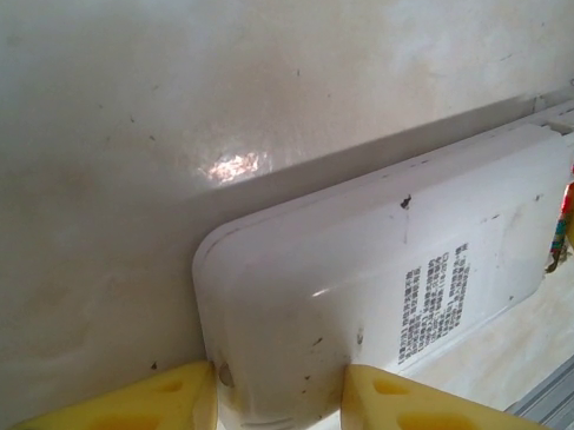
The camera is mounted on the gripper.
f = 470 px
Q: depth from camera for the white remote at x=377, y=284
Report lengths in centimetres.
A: The white remote at x=377, y=284 sits about 8.6 cm away.
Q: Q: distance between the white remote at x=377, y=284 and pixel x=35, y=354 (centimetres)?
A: 6.0 cm
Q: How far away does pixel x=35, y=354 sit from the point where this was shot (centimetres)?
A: About 7.3 cm from the camera.
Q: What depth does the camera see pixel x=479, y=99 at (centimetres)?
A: Approximately 11.2 cm.
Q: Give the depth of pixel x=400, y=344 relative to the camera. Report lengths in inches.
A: Estimated at 3.9 in.
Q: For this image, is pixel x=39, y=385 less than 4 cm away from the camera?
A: No
